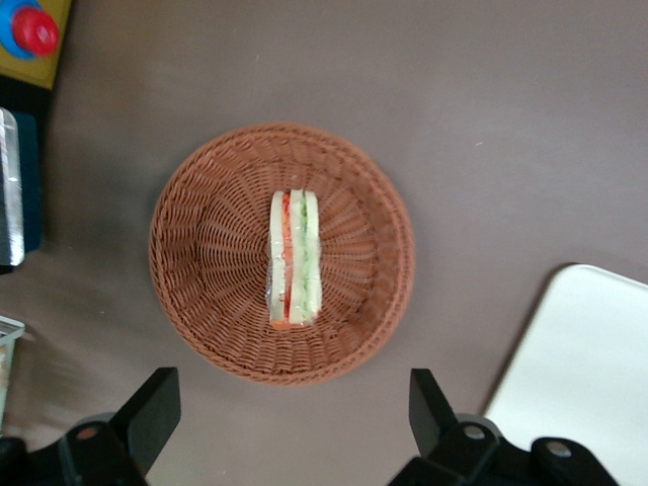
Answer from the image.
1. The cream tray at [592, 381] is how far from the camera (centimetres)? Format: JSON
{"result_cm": 47.9}
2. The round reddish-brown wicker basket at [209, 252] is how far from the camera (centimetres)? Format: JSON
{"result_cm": 48.2}
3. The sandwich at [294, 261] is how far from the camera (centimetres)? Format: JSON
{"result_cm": 38.8}
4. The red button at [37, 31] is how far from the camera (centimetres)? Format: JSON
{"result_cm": 39.0}
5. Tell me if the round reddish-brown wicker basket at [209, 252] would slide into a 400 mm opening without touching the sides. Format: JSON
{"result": true}
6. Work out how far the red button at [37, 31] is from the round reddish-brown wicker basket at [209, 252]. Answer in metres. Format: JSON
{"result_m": 0.278}
